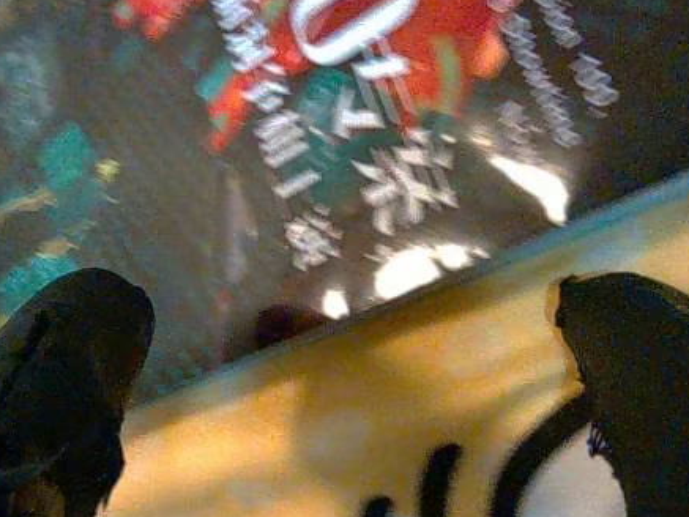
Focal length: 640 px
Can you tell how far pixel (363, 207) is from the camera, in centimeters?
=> Approx. 11.6 centimeters
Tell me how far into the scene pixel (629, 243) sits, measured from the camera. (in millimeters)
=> Approx. 100 millimeters
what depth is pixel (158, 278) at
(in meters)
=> Approx. 0.135 meters
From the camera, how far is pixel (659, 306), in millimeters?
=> Approx. 84 millimeters
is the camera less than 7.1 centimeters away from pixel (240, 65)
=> No
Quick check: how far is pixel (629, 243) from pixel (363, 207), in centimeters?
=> Approx. 4.4 centimeters
